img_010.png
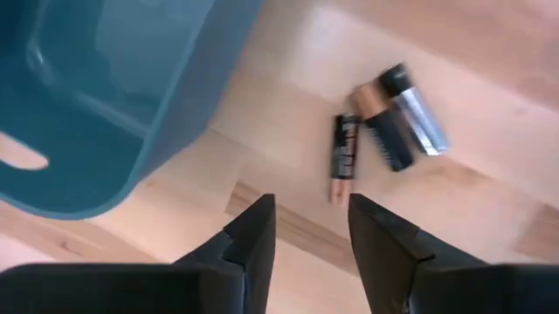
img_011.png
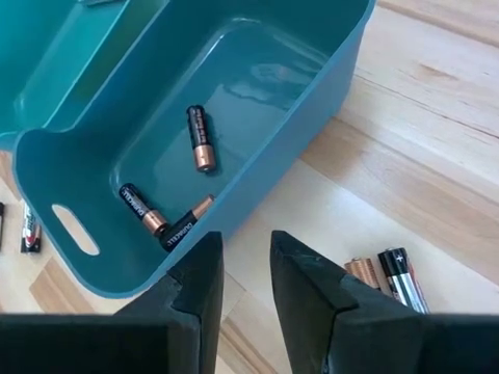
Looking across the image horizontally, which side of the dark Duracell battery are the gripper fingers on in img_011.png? right
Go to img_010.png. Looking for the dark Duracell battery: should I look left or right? right
